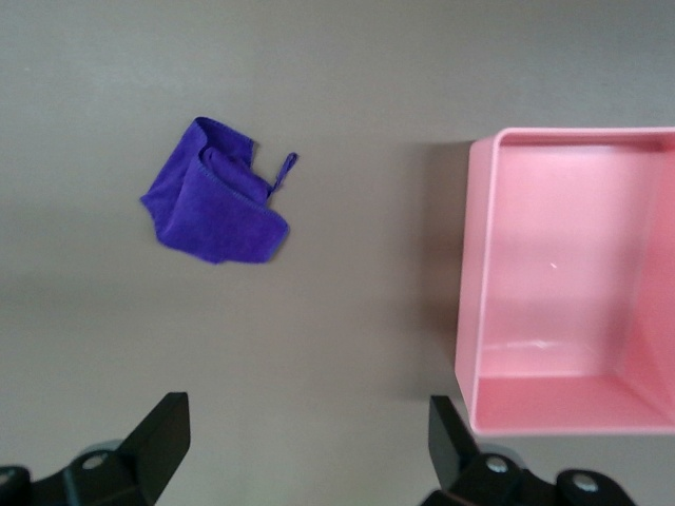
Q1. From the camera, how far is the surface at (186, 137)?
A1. 449mm

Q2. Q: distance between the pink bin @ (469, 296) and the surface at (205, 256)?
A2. 310mm

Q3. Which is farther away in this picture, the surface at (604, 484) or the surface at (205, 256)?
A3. the surface at (205, 256)

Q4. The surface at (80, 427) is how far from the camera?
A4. 556mm

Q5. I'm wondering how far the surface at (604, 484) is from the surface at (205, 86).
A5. 475mm

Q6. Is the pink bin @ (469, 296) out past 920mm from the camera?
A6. no

